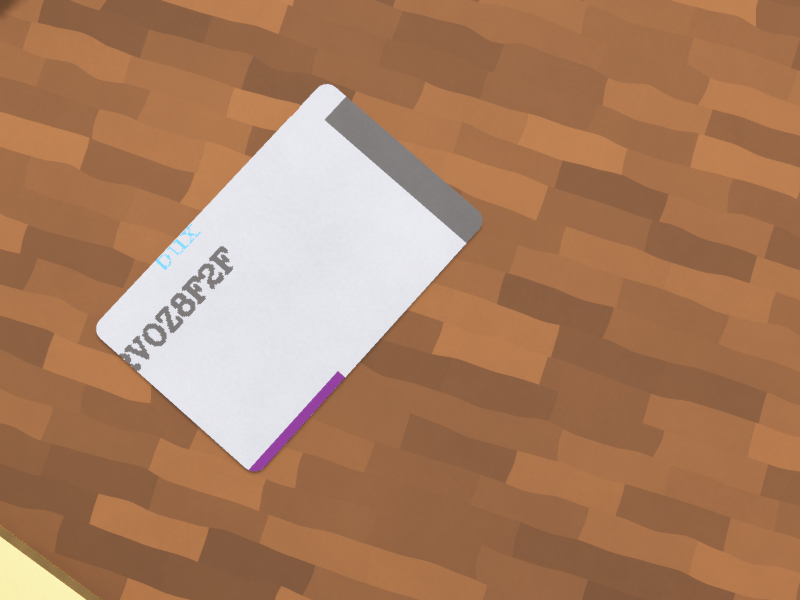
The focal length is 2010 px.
Prompt: Give me the depth of the point at <366, 350>. Write numbers in words.
Response: Four hundred ninety-three millimetres.

Prompt: So how far away from us is the card located at <289, 277> in this picture? Write numbers in words.
Response: Four hundred ninety-five millimetres.

Prompt: What's the distance to the point at <290, 492> from the camera position? Write numbers in words.
Response: Four hundred eighty-six millimetres.

Prompt: depth of the point at <201, 413>
Write numbers in words.
Response: Four hundred eighty-seven millimetres.

Prompt: Compute the depth of the point at <629, 412> in camera coordinates. Write numbers in words.
Response: Four hundred ninety-four millimetres.

Prompt: What depth does the camera see the point at <384, 306> at? Write numbers in words.
Response: Four hundred ninety-five millimetres.

